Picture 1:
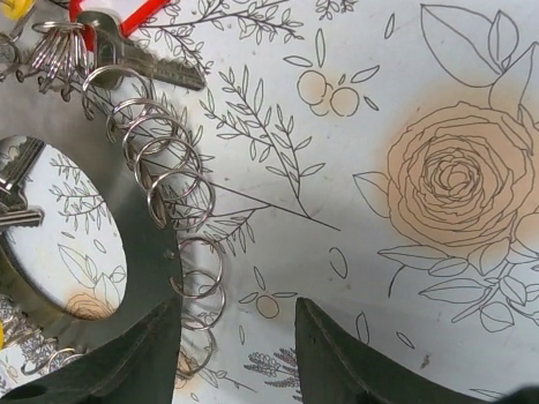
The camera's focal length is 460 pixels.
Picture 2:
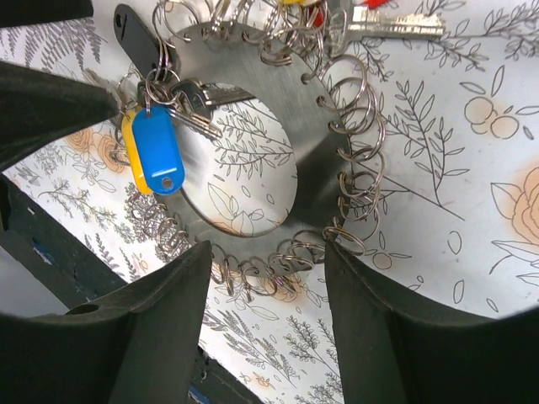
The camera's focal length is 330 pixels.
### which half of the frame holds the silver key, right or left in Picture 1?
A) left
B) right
A

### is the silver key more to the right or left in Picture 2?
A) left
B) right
B

